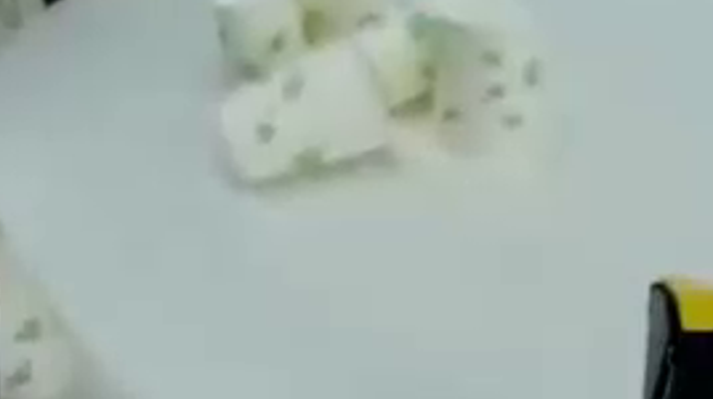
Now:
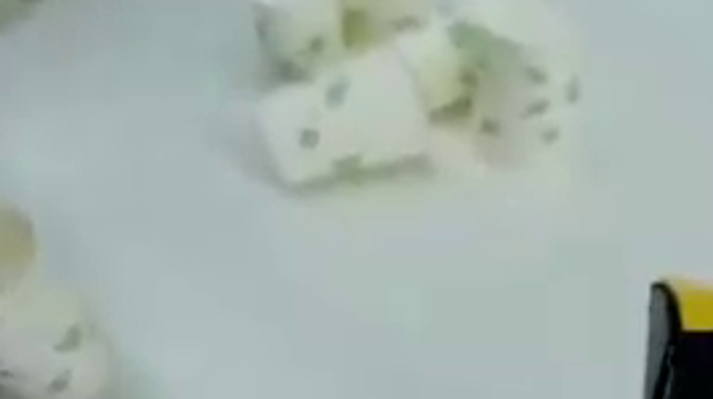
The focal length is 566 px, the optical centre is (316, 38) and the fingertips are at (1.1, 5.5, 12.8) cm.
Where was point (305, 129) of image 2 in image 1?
[261, 125]
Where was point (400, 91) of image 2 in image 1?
[357, 83]
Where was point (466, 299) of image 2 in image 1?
[429, 288]
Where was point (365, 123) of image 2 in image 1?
[322, 116]
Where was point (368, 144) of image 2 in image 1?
[327, 138]
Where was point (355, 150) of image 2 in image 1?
[314, 144]
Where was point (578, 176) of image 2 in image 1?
[545, 163]
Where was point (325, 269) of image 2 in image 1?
[286, 263]
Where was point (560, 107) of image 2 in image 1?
[519, 91]
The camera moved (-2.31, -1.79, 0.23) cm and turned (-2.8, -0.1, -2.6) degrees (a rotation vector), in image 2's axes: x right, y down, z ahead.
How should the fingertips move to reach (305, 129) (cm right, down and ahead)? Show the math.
In image 1: (261, 125)
Lens distortion: small
Corrected for the turn = (261, 125) rotated by (2.8, 0.1, 2.6) degrees = (259, 94)
Shift in x = 259 − 305 = -46 px
Pixels from centre = 259 − 316 = -57 px
Depth = (focal length × move right − pixels from centre × move ahead) ÷ shift = (566 × (-2.31) − (-57) × 0.23) ÷ (-46) = (-1307.46 − (-13.11)) ÷ (-46) = -1294.35 ÷ (-46) = 28.1 cm
Right of the camera = (x − centre x) × depth ÷ focal length = (305 − 316) × 28.1 ÷ 566 = -0.5 cm
Down from the camera = (y − centre y) × depth ÷ focal length = (129 − 38) × 28.1 ÷ 566 = 4.5 cm
Offset = (right, down, depth) − fingertips = (-0.5, 4.5, 28.1) − (1.1, 5.5, 12.8) = (-1.6, -1.0, 15.3) cm
Would the fingertips close on that exact spot? no
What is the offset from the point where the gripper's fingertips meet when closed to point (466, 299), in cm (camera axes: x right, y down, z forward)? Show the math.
In image 1: (429, 288)
Lens distortion: too large to triangulate
Estimated depth ≈ 23.6 cm
Right of the camera ≈ 7.0 cm
Down from the camera ≈ 12.1 cm
Offset = (right, down, depth) − fingertips = (7.0, 12.1, 23.6) − (1.1, 5.5, 12.8) = (5.9, 6.6, 10.8) cm
Would the fingertips close on that exact spot? no
